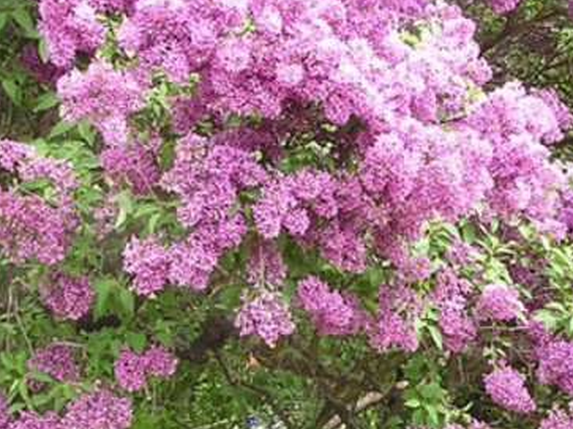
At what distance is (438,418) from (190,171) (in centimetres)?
128

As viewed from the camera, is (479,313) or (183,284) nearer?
(183,284)

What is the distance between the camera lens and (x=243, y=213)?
12.3 feet

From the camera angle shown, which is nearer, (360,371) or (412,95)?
(412,95)

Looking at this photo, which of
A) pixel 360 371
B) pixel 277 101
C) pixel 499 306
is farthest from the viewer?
pixel 360 371

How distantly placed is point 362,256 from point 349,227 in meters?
0.10

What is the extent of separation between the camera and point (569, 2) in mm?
6099

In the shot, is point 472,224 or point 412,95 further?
point 472,224

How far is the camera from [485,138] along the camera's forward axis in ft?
13.9

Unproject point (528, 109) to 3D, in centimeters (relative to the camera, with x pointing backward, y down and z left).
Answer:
(-433, -29, -66)

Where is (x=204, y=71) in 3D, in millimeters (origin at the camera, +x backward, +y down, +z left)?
(-3705, -330, 189)

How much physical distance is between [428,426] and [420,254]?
2.59 ft

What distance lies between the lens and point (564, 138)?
6.91 metres

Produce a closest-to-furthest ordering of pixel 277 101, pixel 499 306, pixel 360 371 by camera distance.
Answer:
pixel 277 101 → pixel 499 306 → pixel 360 371

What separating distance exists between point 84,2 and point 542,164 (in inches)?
51.5

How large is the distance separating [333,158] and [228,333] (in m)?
1.25

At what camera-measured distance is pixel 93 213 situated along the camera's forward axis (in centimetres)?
390

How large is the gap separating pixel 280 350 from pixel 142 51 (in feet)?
4.82

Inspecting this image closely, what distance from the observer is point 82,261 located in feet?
13.3

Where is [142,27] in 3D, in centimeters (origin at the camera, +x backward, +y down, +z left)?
(-377, -44, 34)

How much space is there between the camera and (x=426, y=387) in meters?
4.59

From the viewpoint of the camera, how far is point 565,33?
682cm

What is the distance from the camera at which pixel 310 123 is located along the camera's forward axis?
379 centimetres
